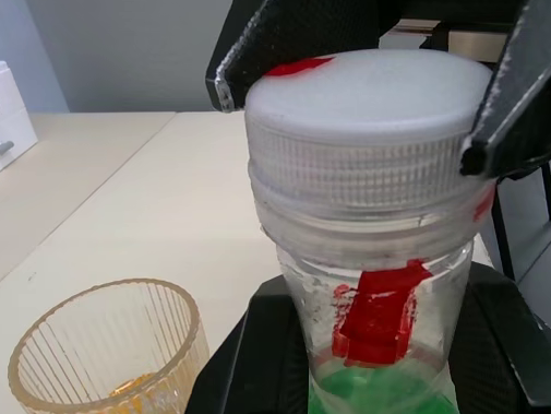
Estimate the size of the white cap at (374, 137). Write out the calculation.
Physical size: about 3.1 cm
Edges: (250, 169), (476, 112)
Size in the image = sqrt((476 - 250)^2 + (169 - 112)^2) = 233 px
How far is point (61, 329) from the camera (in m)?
0.18
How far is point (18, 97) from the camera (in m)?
0.53
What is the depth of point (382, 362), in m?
0.07
